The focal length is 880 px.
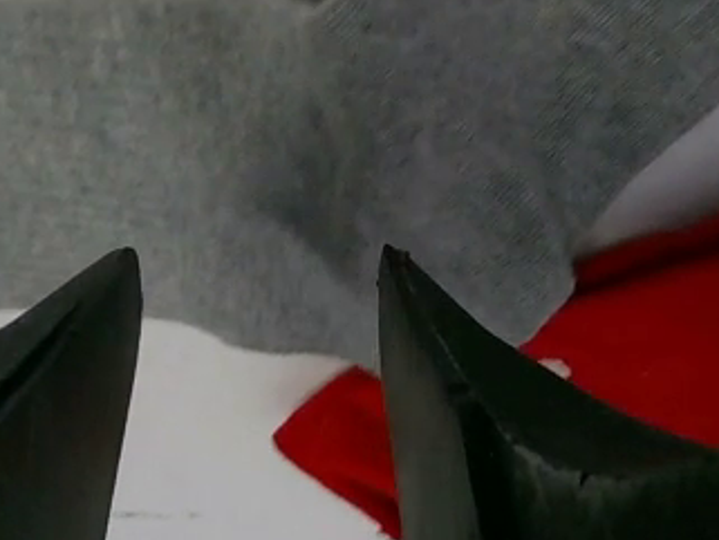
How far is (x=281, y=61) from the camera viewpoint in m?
0.148

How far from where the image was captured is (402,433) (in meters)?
0.121

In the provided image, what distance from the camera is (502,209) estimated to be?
0.174 metres

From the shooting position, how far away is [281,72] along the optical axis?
149 millimetres

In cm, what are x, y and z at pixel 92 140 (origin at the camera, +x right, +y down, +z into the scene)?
(-5.2, -2.5, 16.8)

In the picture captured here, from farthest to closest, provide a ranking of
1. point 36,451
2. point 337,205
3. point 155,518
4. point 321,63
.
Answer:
point 155,518 → point 337,205 → point 321,63 → point 36,451

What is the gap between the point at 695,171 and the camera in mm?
172

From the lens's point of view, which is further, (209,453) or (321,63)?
(209,453)

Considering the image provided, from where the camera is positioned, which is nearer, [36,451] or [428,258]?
[36,451]

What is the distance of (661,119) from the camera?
0.163 metres

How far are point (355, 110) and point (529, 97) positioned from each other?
0.103ft

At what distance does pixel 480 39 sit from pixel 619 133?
0.034m

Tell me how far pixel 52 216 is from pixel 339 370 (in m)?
0.082

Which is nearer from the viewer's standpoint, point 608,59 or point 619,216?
point 608,59

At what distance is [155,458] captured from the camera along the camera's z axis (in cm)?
26.2

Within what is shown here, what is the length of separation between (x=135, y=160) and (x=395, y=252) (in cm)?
5.5

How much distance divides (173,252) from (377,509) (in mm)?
90

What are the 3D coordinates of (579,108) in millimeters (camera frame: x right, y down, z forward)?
(40, -29, 161)

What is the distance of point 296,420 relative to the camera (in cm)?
22.8

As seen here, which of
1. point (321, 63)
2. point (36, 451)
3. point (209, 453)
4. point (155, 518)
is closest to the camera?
point (36, 451)

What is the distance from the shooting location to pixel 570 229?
0.589 ft

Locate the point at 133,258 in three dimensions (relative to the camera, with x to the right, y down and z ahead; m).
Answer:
(-0.038, -0.002, 0.148)

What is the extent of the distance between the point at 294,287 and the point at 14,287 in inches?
2.57
